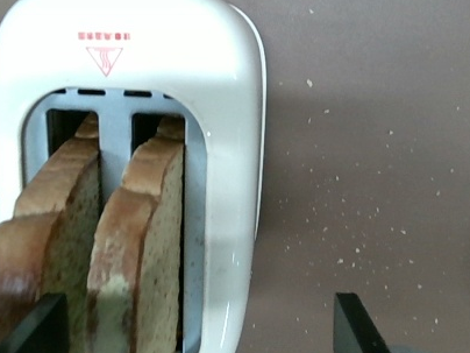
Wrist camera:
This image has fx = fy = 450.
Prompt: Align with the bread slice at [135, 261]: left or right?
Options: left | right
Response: left

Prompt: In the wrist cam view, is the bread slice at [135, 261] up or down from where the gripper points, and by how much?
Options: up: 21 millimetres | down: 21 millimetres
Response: up: 21 millimetres

